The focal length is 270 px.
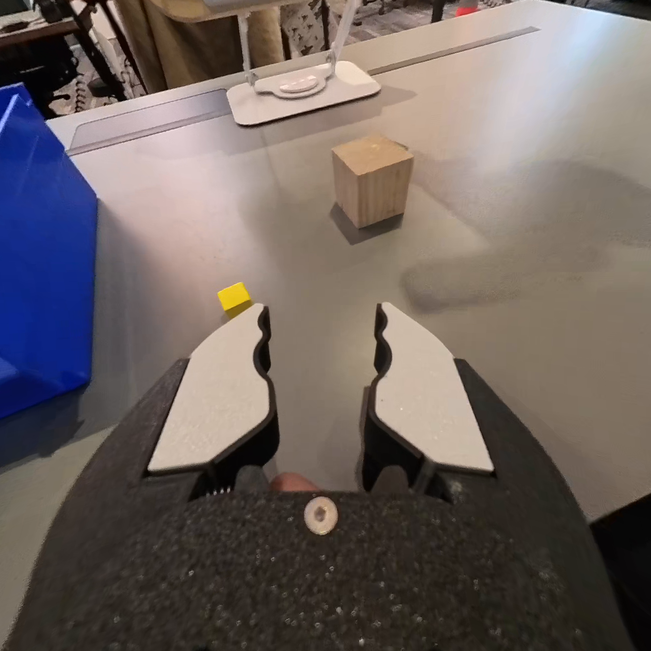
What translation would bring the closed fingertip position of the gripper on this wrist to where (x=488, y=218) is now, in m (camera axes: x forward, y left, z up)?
(0.102, -0.147, 0.086)

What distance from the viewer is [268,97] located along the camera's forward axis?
433mm

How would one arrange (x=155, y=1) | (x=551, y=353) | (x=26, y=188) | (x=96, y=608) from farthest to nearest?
(x=155, y=1) > (x=26, y=188) > (x=551, y=353) > (x=96, y=608)

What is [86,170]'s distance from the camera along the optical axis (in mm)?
371

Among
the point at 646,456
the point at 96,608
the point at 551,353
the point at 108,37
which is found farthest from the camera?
the point at 108,37

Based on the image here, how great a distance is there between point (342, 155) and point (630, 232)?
240mm

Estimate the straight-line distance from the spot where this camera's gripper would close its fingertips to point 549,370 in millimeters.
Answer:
146

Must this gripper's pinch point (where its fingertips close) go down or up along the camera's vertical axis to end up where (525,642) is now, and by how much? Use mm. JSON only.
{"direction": "down", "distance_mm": 52}

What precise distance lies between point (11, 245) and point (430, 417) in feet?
0.810

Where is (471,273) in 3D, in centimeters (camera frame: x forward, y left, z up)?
(21.4, -11.5, 4.1)

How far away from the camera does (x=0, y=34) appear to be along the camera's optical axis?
4.492 ft

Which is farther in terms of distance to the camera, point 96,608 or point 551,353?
point 551,353

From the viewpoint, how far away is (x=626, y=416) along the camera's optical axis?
0.494ft

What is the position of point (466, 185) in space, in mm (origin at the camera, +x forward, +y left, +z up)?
(273, -141, 140)

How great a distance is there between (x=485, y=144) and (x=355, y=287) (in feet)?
0.816

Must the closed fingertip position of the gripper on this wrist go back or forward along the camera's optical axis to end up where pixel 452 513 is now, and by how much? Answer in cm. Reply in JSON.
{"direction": "back", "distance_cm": 9.4}

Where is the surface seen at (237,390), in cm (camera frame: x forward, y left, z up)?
(7.9, 2.6, -1.9)

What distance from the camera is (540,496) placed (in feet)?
0.181

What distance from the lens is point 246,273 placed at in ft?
0.785

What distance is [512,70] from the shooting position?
15.94 inches

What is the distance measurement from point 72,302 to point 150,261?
0.238ft

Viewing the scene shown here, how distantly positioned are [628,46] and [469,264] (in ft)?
1.736

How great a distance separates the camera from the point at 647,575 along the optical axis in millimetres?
126

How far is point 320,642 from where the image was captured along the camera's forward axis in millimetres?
37

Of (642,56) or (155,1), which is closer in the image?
(155,1)

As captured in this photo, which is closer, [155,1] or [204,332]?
[204,332]

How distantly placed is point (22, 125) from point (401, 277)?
335 millimetres
